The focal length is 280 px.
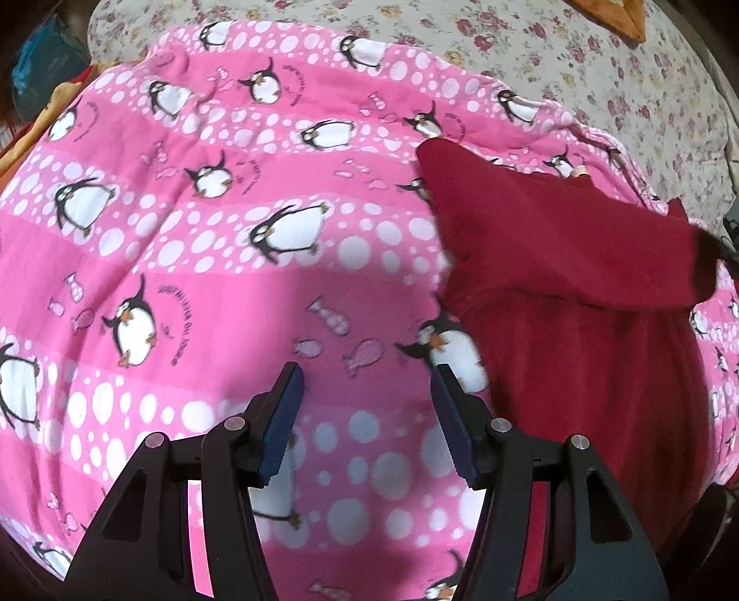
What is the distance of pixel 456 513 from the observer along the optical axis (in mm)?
102

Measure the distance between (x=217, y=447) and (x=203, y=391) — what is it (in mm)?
68

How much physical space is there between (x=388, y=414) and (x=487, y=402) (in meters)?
0.051

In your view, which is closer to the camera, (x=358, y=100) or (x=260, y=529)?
(x=260, y=529)

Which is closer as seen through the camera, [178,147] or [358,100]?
[178,147]

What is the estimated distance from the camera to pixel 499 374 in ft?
0.425

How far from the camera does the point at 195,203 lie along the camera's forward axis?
0.612 ft

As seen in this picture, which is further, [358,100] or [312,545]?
[358,100]

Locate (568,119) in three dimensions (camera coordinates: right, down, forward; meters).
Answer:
(0.245, -0.221, 0.223)

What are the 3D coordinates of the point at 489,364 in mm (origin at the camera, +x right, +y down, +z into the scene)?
(64, 31, 135)

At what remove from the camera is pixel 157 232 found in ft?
0.548

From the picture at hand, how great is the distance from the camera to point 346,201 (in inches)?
7.42

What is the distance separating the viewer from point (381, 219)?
0.610 feet

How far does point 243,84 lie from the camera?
0.219 m

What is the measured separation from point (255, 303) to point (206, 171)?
153 mm

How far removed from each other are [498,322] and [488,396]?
3.9 centimetres

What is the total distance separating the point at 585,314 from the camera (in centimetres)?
14.3

